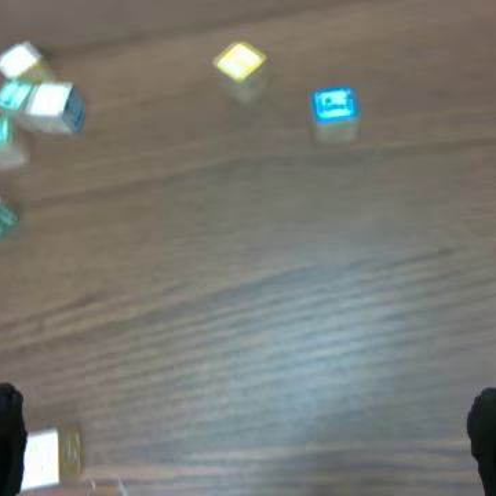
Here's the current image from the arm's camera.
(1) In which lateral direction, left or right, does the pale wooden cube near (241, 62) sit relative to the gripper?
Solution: left
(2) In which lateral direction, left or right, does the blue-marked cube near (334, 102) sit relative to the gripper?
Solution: right
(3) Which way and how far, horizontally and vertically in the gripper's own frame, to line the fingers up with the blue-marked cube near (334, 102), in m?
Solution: right 0.056 / up 0.029
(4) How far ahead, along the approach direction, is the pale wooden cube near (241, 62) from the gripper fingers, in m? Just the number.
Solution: 0.323
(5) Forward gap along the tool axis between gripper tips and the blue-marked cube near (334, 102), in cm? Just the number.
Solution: 28.3
